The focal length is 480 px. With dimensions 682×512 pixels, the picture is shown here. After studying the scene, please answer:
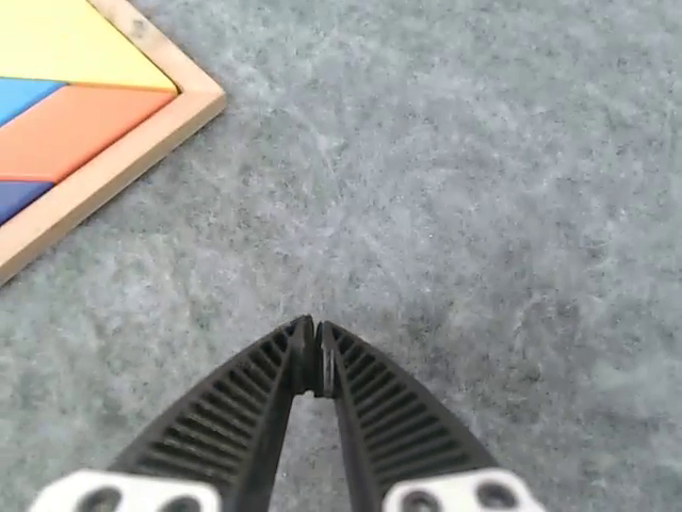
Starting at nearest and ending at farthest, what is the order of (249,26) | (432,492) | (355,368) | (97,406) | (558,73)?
(432,492) → (355,368) → (97,406) → (249,26) → (558,73)

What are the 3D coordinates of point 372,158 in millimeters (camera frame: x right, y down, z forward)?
(8, -37, 182)

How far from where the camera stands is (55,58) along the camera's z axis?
16.1cm

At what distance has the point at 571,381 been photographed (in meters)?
0.170

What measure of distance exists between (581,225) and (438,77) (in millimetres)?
83

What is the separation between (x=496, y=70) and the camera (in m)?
0.205

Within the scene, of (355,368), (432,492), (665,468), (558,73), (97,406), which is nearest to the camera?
(432,492)

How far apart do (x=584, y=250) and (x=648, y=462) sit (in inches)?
3.03

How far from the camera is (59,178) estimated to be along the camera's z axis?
0.151 meters

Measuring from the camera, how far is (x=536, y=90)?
0.674ft

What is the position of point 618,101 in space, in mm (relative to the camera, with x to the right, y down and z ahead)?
(118, -68, 212)

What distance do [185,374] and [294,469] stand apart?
44mm

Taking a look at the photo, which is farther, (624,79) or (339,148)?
(624,79)

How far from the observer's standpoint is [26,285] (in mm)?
149

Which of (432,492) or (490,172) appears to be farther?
(490,172)

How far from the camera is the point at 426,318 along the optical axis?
168mm

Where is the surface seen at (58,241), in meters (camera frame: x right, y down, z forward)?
(-0.094, -0.005, 0.154)

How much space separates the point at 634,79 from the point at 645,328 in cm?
11.5

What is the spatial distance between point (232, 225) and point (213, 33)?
7.9 centimetres

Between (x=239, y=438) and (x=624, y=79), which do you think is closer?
(x=239, y=438)

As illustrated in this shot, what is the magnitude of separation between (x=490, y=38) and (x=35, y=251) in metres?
0.193

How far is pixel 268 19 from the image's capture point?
0.192 meters

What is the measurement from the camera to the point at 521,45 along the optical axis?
0.212 meters
